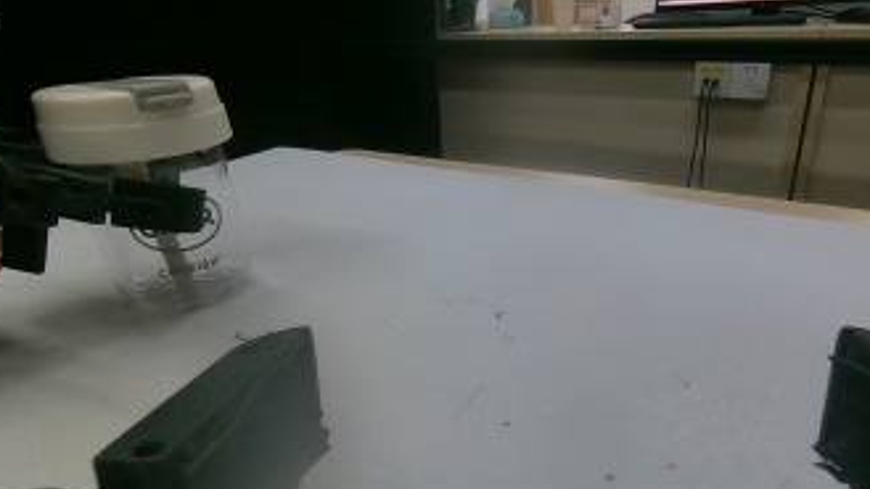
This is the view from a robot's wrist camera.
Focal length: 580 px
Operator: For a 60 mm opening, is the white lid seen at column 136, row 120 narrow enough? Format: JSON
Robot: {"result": true}
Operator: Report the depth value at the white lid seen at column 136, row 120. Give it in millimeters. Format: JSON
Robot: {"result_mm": 267}
